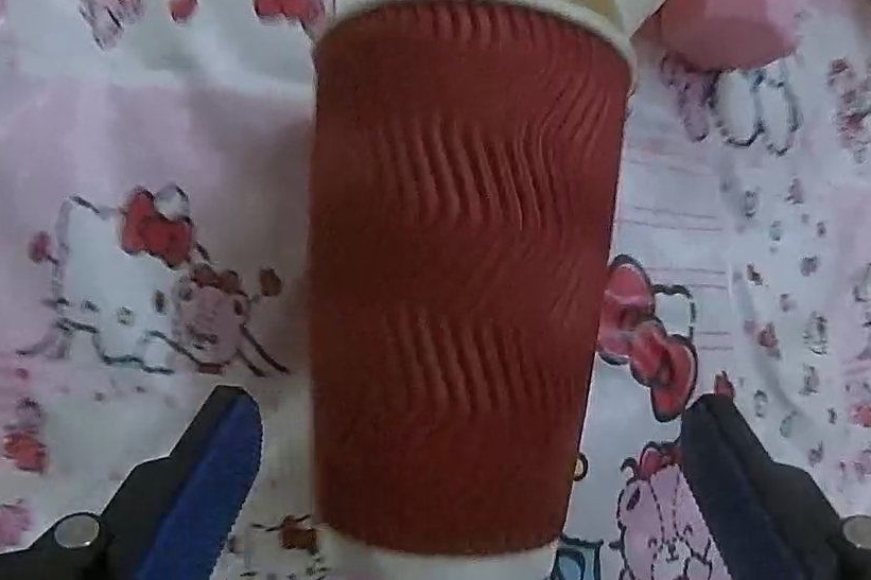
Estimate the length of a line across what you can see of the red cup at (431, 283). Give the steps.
Physical size ~ 6.4 cm
Opposite edges: (310, 268), (599, 305)
Size in pixels = sqrt((599 - 310)**2 + (305 - 268)**2) = 291 px
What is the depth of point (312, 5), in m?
0.197
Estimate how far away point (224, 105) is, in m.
0.184
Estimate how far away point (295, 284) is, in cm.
18.3
